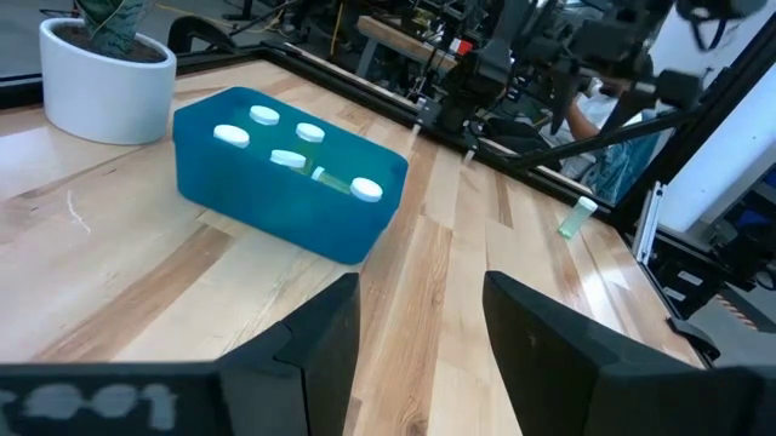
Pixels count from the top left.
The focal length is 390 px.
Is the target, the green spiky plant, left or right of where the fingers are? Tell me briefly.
Easy: left.
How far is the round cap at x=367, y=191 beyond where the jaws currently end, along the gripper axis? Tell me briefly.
Approx. 22.0 centimetres.
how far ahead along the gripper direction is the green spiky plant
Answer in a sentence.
The green spiky plant is 24.6 centimetres ahead.
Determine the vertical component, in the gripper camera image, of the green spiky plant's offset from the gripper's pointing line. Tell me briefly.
Just 10.3 centimetres up.
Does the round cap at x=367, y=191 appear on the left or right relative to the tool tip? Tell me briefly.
Left for the round cap at x=367, y=191.
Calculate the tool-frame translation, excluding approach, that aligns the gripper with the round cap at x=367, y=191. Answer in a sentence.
Move the gripper 3.0 centimetres left and 3.3 centimetres down.
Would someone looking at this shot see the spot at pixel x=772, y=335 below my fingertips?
Yes.
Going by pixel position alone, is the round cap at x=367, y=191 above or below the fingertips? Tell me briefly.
In the frame, the round cap at x=367, y=191 is above the fingertips.
